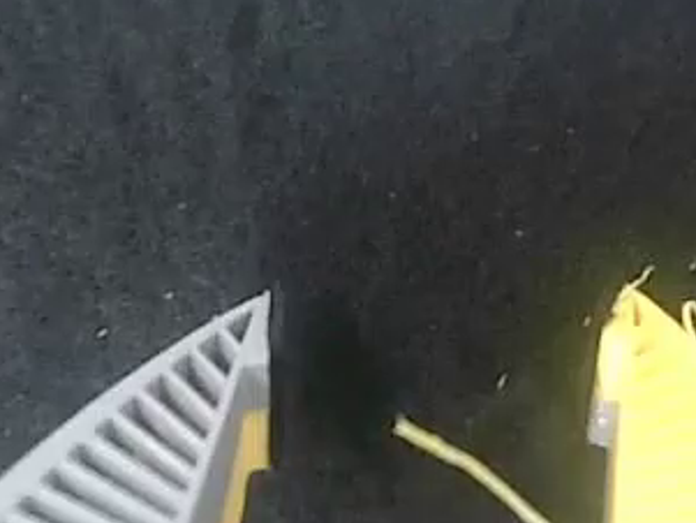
Prompt: Camera distance of the surface at (678, 276) (inches)? Leave out the unit.
Response: 5.1

Prompt: Camera distance of the surface at (565, 447) (inches)? Leave out the unit.
Response: 5.2

Prompt: Camera distance of the surface at (354, 345) (inches)? Leave out the unit.
Response: 5.2

Prompt: Camera distance of the surface at (535, 276) (inches)? Leave out the unit.
Response: 5.1

